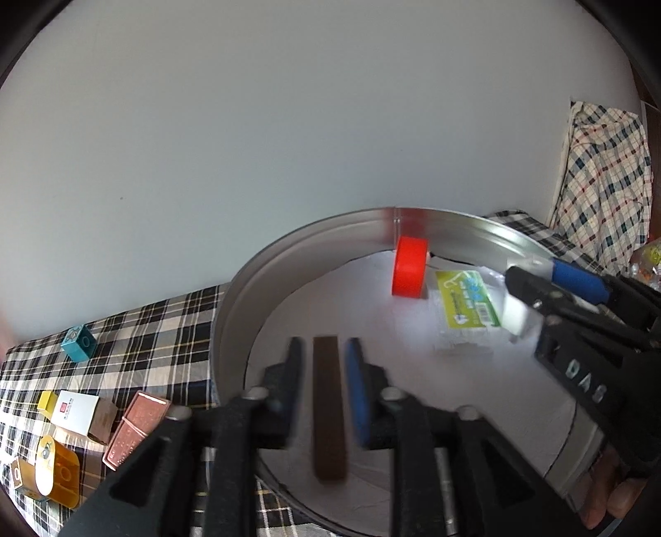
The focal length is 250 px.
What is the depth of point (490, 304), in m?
0.163
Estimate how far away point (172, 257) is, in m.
0.258
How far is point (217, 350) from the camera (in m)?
0.119
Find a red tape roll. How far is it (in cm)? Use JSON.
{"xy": [412, 250], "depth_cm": 19.0}
